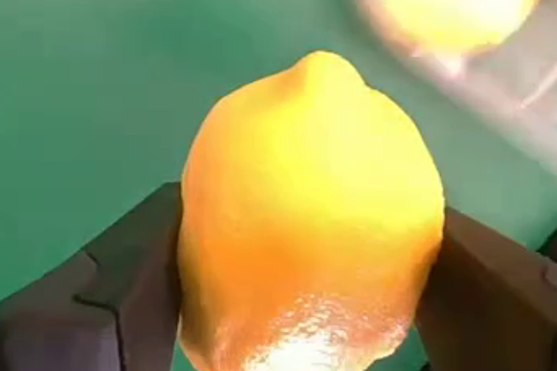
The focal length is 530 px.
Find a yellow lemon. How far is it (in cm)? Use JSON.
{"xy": [311, 223], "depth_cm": 7.7}
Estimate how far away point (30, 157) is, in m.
0.25
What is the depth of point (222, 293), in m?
0.08
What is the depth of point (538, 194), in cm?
28.7
